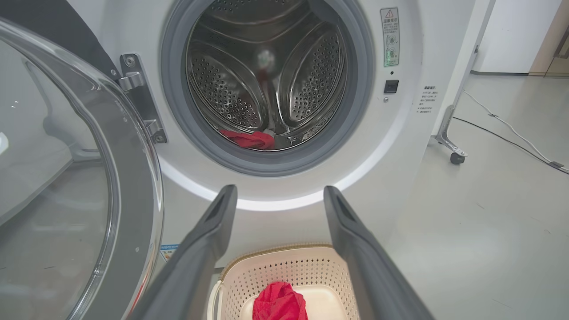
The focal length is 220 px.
- Of pixel (383, 205) and pixel (294, 28), which is a longer way from the camera?
= pixel (294, 28)
- Of pixel (83, 232) and pixel (459, 118), which is a longer way from the camera?
= pixel (459, 118)
- Of pixel (471, 161) and pixel (126, 212), which is a longer way from the camera?
= pixel (471, 161)
